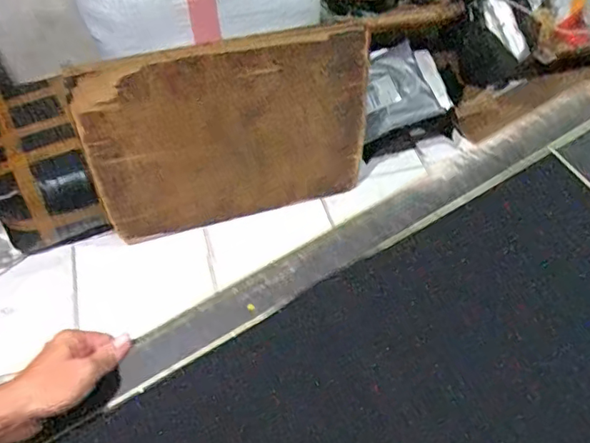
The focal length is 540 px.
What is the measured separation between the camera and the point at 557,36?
6.478 feet

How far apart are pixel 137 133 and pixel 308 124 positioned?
0.493 meters

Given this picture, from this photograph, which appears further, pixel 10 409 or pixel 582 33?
pixel 582 33

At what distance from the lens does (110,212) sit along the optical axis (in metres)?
1.683

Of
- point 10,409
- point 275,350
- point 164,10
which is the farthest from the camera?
point 164,10

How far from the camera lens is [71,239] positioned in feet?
5.686

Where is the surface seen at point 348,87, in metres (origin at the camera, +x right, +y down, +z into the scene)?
(0.153, -0.380, 1.544)

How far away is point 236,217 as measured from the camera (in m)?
1.816

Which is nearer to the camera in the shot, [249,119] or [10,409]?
[10,409]

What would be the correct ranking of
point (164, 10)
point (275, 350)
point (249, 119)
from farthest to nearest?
1. point (249, 119)
2. point (164, 10)
3. point (275, 350)

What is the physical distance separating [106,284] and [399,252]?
1485 millimetres

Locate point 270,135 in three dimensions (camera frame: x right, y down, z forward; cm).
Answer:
(-7.3, -25.6, 162.1)

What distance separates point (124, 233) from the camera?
1759 mm

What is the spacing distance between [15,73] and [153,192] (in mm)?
1020

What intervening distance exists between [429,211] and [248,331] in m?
0.228

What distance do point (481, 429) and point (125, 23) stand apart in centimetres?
124.4

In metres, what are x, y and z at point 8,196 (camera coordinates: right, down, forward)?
(-0.830, -0.072, 1.581)

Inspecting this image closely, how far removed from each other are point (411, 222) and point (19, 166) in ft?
4.497

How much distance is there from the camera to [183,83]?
1391 millimetres

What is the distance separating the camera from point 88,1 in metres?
1.304

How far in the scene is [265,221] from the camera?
1852 mm

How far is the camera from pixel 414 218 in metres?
0.579

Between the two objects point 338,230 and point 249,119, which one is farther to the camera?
point 249,119
